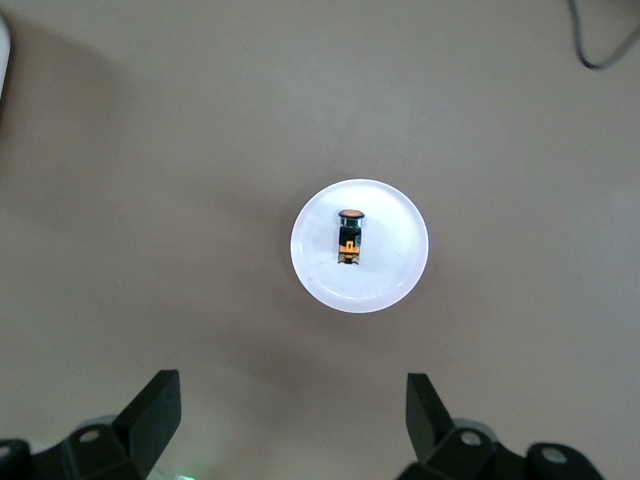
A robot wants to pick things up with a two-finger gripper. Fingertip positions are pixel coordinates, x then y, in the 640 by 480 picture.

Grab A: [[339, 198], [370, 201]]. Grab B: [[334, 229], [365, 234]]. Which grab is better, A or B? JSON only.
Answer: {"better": "B", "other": "misses"}

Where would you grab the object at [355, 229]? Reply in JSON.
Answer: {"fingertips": [[331, 232], [367, 236]]}

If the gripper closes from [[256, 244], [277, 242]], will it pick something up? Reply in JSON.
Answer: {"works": false, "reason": "misses"}

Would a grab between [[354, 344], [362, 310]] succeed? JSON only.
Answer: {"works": false, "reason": "finger_hits_object"}

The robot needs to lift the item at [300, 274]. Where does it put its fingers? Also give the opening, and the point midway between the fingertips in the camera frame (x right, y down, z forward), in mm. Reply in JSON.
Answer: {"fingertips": [[351, 314], [353, 293]], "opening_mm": 32, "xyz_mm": [43, 89, 552]}

